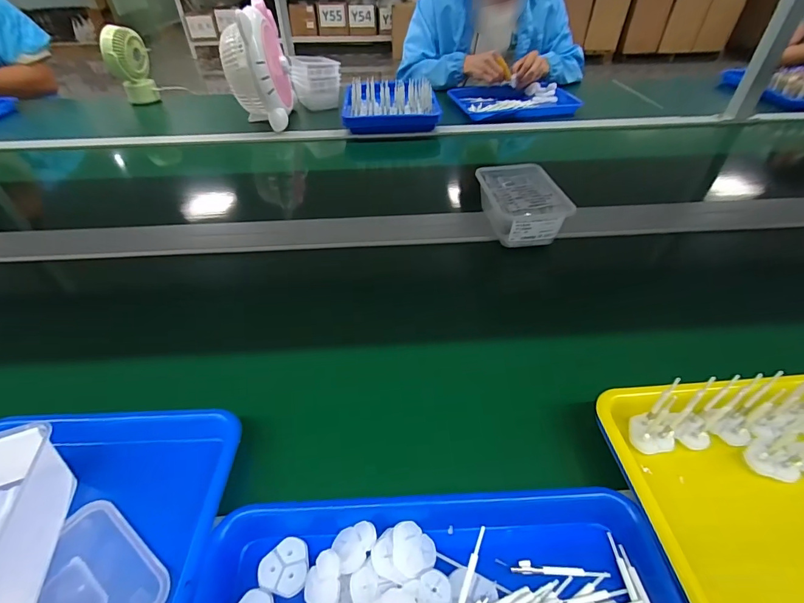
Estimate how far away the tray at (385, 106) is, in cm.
104.8
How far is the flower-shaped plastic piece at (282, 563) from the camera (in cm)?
29.9
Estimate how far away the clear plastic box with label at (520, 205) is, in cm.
66.1
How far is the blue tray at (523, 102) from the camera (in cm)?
116.6
